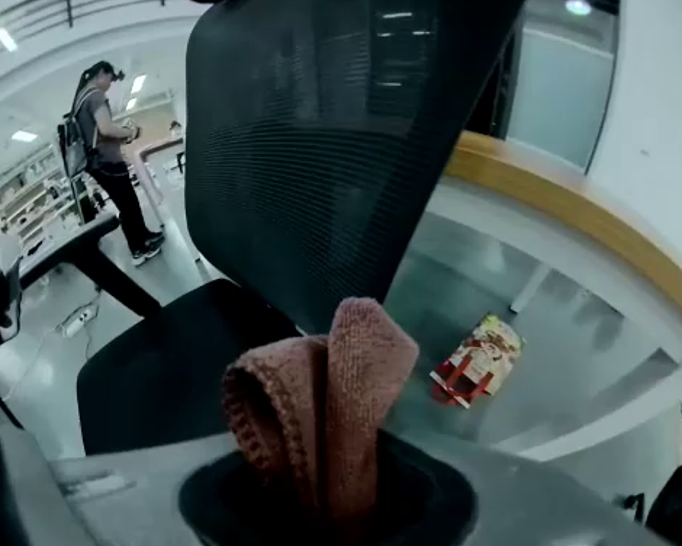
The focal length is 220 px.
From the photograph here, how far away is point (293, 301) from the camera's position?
23.2 cm

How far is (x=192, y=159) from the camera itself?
0.315 m

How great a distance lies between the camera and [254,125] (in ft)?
0.655

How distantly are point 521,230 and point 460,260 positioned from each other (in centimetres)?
133.1

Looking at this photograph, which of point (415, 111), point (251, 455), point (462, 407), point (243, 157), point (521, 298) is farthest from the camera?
point (521, 298)

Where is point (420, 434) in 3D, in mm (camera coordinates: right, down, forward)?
(269, 522, 583)

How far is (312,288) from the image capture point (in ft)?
0.672

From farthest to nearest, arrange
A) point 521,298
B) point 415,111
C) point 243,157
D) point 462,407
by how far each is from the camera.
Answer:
point 521,298 → point 462,407 → point 243,157 → point 415,111

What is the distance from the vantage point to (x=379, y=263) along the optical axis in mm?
149

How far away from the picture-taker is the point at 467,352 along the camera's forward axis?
0.685 m

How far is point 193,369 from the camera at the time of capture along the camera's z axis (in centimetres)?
31.7

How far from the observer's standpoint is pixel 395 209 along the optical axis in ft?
0.434

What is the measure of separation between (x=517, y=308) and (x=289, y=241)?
50.90 inches

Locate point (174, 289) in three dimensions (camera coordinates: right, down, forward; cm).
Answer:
(-100.9, 7.1, 114.2)

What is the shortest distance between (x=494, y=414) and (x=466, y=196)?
865 millimetres

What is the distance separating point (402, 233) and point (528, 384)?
42.30 inches

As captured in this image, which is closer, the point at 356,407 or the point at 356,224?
the point at 356,407

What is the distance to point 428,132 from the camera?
10.9 centimetres

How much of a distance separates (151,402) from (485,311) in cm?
130.9

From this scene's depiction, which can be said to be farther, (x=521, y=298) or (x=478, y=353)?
(x=521, y=298)

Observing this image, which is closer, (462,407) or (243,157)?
(243,157)

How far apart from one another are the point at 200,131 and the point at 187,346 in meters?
0.375

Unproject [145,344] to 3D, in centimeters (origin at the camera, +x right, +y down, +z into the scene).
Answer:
(-40.5, 13.4, 34.4)
